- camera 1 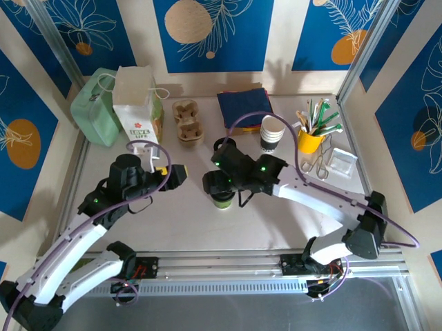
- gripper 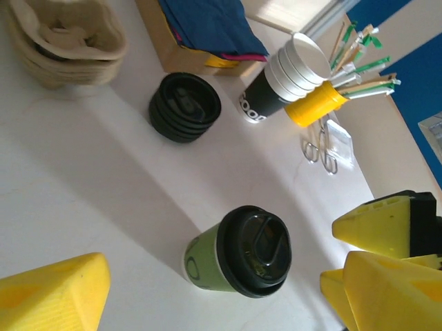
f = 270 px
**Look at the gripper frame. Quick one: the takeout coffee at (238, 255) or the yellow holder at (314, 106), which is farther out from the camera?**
the yellow holder

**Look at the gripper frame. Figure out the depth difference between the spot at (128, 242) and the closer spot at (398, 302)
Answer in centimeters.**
24 centimetres

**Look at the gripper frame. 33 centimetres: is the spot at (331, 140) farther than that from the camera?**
yes

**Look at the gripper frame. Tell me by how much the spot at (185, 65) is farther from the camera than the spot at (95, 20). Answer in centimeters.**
12 centimetres

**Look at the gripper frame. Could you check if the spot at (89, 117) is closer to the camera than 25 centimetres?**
no

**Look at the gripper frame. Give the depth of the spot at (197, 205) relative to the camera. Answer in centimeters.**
38 centimetres

